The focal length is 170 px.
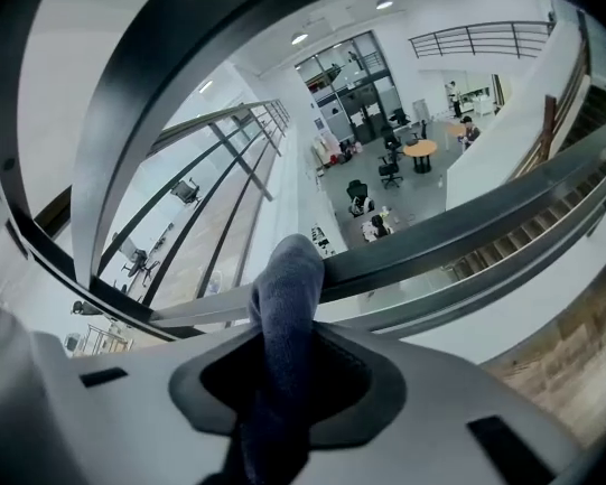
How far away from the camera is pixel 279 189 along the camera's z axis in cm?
167.2

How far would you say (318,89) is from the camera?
5568 millimetres

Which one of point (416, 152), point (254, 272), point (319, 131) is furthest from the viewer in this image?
point (319, 131)

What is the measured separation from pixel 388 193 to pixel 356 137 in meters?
3.918

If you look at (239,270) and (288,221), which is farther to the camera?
(288,221)

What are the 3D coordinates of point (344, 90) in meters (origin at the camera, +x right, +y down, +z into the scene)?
(1.878, -6.307, 5.561)

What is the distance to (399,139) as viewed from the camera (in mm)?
5140

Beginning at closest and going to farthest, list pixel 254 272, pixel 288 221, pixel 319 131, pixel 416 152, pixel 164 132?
pixel 164 132 < pixel 254 272 < pixel 288 221 < pixel 416 152 < pixel 319 131

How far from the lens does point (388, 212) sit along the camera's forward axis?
138.93 inches

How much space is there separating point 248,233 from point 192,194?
405.3cm

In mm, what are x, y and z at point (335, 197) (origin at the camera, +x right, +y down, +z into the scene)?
(1134, -1541, 5711)

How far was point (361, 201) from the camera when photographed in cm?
416.8

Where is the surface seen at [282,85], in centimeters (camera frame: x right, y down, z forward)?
(-65.1, -624.1, 521.6)

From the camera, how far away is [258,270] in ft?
3.387

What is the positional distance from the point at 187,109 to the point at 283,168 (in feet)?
13.392

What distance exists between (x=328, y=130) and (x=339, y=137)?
657 millimetres

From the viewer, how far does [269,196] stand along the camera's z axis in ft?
5.124

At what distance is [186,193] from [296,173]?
380.6 cm

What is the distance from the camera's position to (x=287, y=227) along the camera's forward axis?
3.883 ft

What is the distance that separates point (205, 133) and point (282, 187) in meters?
4.036

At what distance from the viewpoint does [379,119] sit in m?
6.217

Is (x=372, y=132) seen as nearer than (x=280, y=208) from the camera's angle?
No

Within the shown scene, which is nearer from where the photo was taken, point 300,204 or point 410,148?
point 300,204
